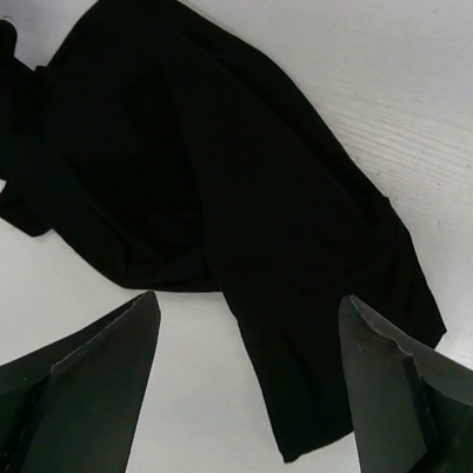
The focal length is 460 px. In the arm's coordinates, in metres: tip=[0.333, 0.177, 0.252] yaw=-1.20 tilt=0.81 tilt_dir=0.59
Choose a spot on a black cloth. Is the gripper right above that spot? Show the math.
Black cloth: pixel (164, 146)
Where the gripper would land: (315, 254)
Gap right in the image ≈ -0.106 m
Gap up in the image ≈ 0.075 m
Image right, in the arm's axes = (cos(yaw), sin(yaw)) = (cos(-1.20), sin(-1.20)) = (0.362, -0.932)
Image up, in the arm's axes = (-sin(yaw), cos(yaw)) = (0.932, 0.362)
Move = gap right · image right + gap up · image up = -0.106 · (0.362, -0.932) + 0.075 · (0.932, 0.362) = (0.032, 0.126) m
Target = tip + move = (0.333, 0.177) + (0.032, 0.126) = (0.365, 0.303) m
Length of the move = √(0.032² + 0.126²) = 0.130 m
Lined up (within 0.02 m)? 0.130 ≥ 0.02, so no
